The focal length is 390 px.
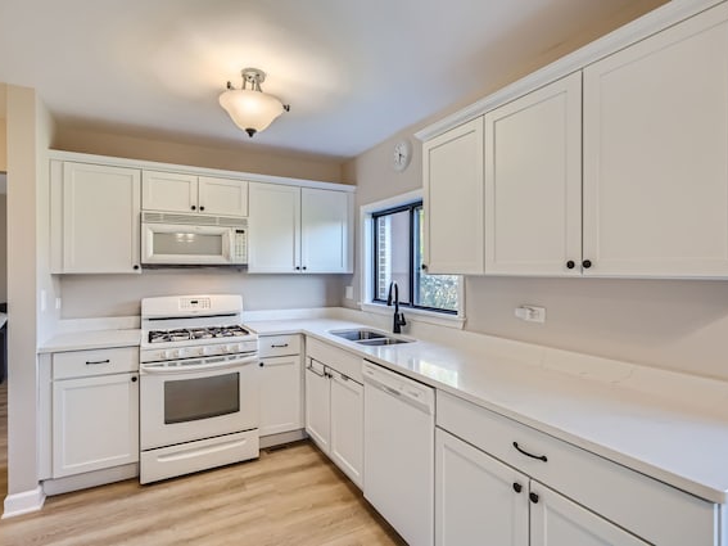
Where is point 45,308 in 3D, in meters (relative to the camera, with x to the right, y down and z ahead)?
(-2.07, 0.23, 2.45)

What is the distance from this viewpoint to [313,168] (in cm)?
390

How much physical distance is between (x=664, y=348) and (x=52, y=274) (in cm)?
349

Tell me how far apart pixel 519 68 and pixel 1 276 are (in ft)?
22.9

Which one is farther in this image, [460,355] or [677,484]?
[460,355]

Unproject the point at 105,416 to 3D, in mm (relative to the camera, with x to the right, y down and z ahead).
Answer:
(-1665, 926, 2443)

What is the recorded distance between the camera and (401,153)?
3.00 metres

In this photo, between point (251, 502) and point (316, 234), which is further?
point (316, 234)

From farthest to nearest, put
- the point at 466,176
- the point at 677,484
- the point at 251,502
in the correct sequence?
the point at 251,502 > the point at 466,176 > the point at 677,484

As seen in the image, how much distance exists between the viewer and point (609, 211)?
136 centimetres

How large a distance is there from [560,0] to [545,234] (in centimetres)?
94

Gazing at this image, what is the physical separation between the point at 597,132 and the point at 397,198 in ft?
5.79

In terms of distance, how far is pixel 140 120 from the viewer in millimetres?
2758

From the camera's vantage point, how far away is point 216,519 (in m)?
2.16

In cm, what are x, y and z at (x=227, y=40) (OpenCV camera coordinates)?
(-64, -110, 180)

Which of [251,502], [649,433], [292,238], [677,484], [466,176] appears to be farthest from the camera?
[292,238]

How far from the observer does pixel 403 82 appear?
225 cm

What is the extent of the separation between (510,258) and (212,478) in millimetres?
2369

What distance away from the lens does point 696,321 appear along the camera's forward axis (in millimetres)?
1410

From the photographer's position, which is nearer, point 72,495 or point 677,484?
point 677,484

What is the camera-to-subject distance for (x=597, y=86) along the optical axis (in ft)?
4.55

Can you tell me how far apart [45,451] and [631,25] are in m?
3.53

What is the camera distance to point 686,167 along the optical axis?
1.17 metres
